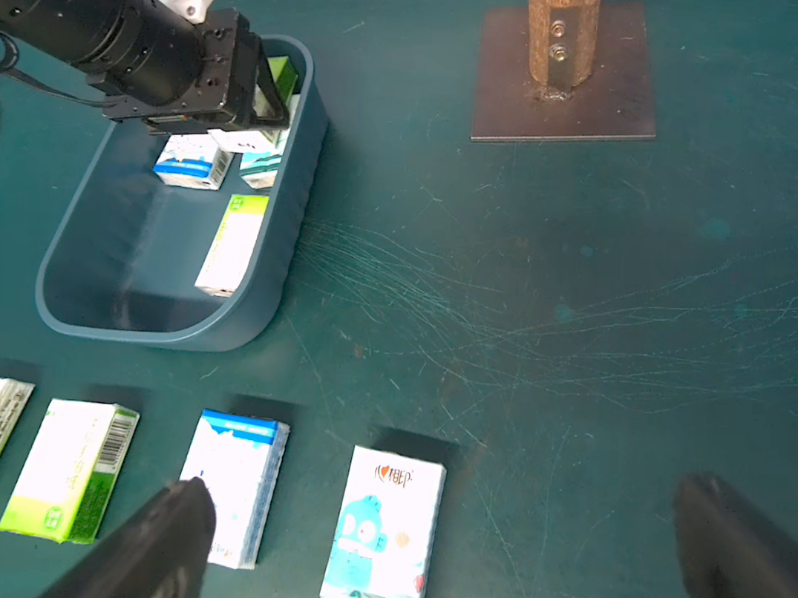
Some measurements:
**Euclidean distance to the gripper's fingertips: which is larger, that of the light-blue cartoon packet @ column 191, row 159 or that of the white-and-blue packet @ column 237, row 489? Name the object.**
the light-blue cartoon packet

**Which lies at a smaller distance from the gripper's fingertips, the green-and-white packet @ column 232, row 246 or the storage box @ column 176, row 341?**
the storage box

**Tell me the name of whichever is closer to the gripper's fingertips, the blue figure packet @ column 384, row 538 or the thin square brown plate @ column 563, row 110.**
the blue figure packet

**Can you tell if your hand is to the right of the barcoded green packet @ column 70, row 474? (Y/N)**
Y

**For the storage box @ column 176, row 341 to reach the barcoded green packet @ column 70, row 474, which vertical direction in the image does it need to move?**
down

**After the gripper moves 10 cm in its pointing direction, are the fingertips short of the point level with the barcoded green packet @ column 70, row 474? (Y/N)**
Y

